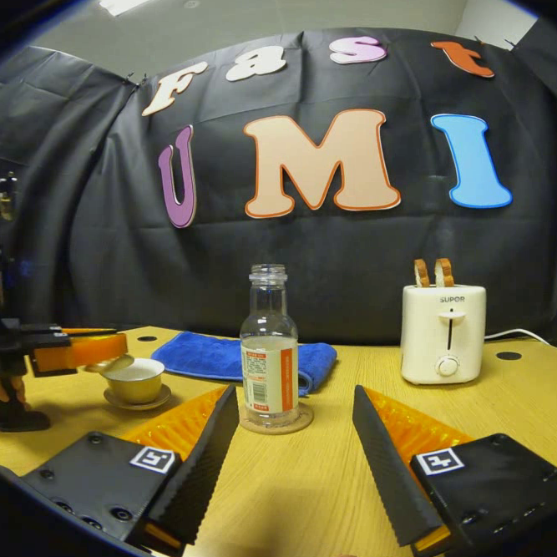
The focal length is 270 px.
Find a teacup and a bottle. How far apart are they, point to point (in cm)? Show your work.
Teacup: pixel (135, 380), depth ≈ 24.0 cm
Bottle: pixel (269, 348), depth ≈ 25.5 cm
Difference in the image plane ≈ 16.9 cm
Depth difference = 25.5 - 24.0 = 1.5 cm
Total distance = sqrt(difference in the image plane^2 + depth difference^2) = sqrt(16.9^2 + 1.5^2) = 17.0 cm
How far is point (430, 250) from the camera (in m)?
0.525
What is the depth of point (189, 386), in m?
0.357
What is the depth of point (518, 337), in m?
0.482
